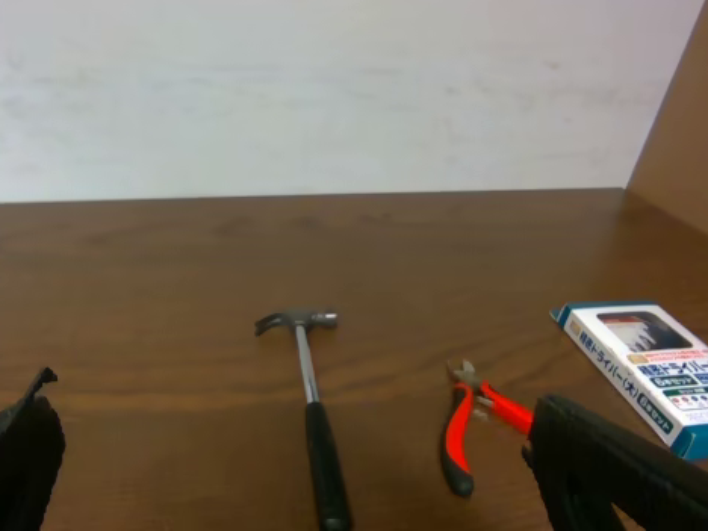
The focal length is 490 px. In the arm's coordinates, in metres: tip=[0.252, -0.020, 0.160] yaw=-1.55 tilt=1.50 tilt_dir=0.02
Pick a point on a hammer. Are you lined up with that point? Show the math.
Hammer: at (300, 319)
Spot straight below the gripper: below the image
Error right in the image ≈ 0.006 m
Error up in the image ≈ 0.250 m
Image right, in the arm's axes = (cos(yaw), sin(yaw)) = (cos(-1.55), sin(-1.55)) = (0.021, -1.000)
Image up, in the arm's axes = (-sin(yaw), cos(yaw)) = (1.000, 0.021)
Move = error right * image right + error up * image up = 0.006 * (0.021, -1.000) + 0.250 * (1.000, 0.021) = (0.250, -0.001) m
Goal = tip + move = (0.252, -0.020) + (0.250, -0.001) = (0.502, -0.021) m
Distance to move = sqrt(0.250^2 + (-0.001)^2) = 0.250 m
Lined up (within 0.02 m)? 0.250 >= 0.02, so no
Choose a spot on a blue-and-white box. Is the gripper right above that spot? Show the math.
Blue-and-white box: at (696, 400)
Spot straight below the gripper: below the image
Error right in the image ≈ 0.254 m
Error up in the image ≈ 0.161 m
Image right, in the arm's axes = (cos(yaw), sin(yaw)) = (cos(-1.55), sin(-1.55)) = (0.021, -1.000)
Image up, in the arm's axes = (-sin(yaw), cos(yaw)) = (1.000, 0.021)
Move = error right * image right + error up * image up = 0.254 * (0.021, -1.000) + 0.161 * (1.000, 0.021) = (0.166, -0.251) m
Goal = tip + move = (0.252, -0.020) + (0.166, -0.251) = (0.418, -0.271) m
Distance to move = sqrt(0.166^2 + (-0.251)^2) = 0.301 m
Lined up (within 0.02 m)? 0.301 >= 0.02, so no
